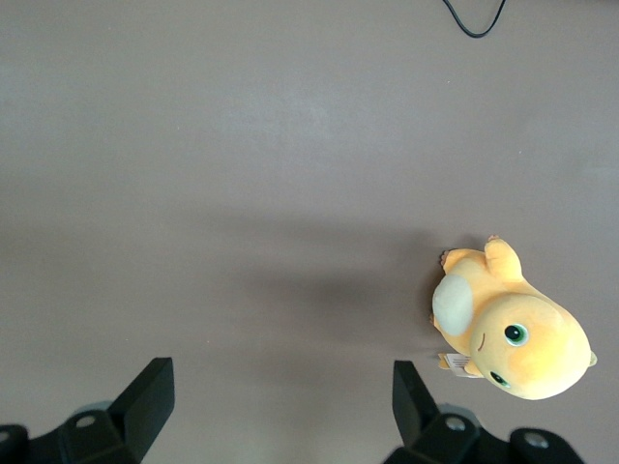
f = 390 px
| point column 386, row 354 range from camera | 25 in. |
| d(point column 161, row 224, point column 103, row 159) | 5 in. |
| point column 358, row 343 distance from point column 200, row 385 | 11 in. |
